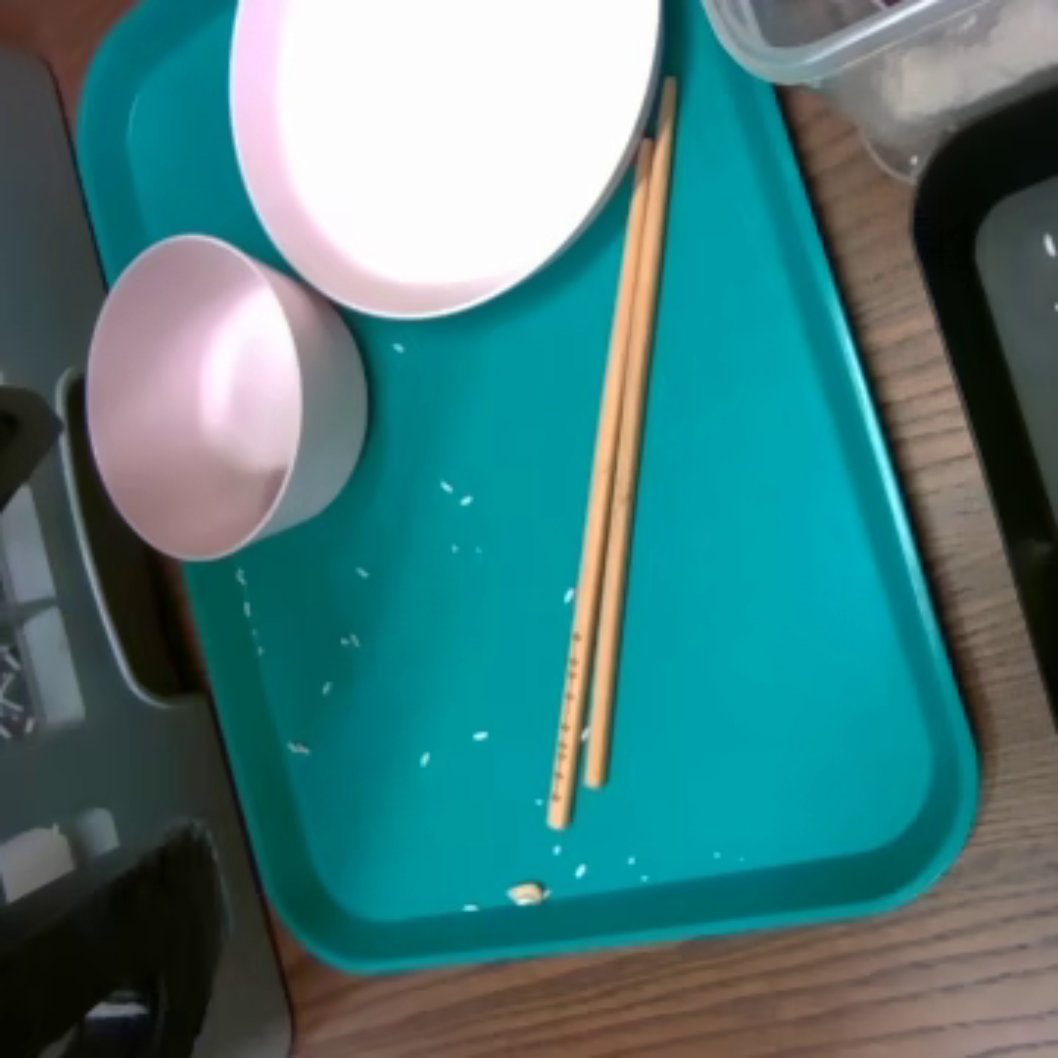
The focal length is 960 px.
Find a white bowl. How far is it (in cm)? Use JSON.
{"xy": [227, 386], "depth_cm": 39.5}
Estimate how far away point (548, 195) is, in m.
0.33
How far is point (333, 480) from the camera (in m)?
0.37
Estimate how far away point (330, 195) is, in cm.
37.0
